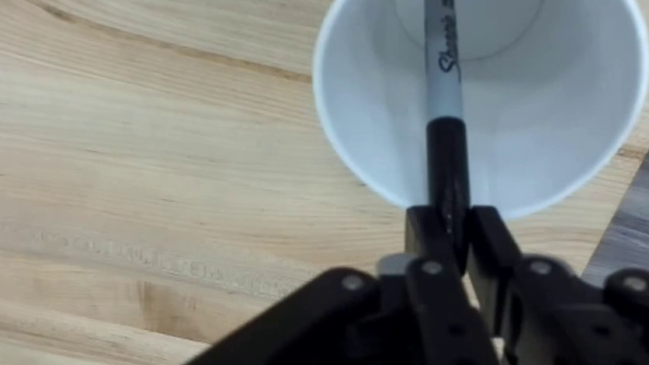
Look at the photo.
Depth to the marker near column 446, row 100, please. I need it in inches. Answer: ~6.7 inches
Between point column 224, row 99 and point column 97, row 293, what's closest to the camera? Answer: point column 224, row 99
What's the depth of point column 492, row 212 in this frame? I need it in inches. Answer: ~6.2 inches
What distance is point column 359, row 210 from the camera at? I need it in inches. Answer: ~12.2 inches
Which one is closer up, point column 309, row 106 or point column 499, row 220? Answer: point column 499, row 220
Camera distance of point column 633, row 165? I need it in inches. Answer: ~10.8 inches
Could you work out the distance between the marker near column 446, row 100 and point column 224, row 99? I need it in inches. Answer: ~5.8 inches
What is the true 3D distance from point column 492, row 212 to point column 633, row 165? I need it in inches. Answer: ~6.2 inches
